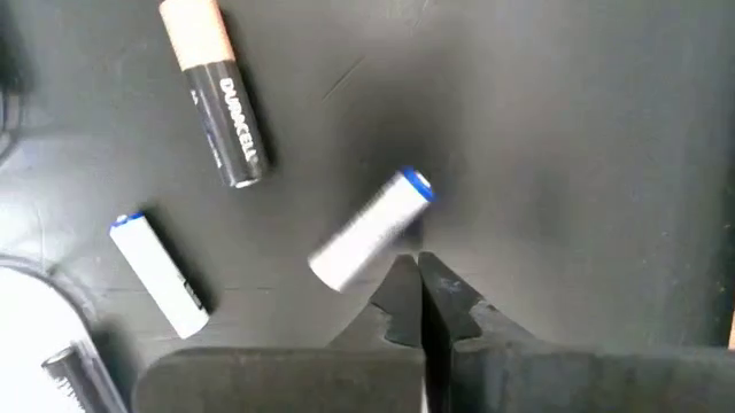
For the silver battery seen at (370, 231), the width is 1.4cm.
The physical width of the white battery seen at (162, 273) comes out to 1.1cm.
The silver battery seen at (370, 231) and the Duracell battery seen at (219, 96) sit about 5.7cm from each other.
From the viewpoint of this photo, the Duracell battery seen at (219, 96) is 10.0cm away.
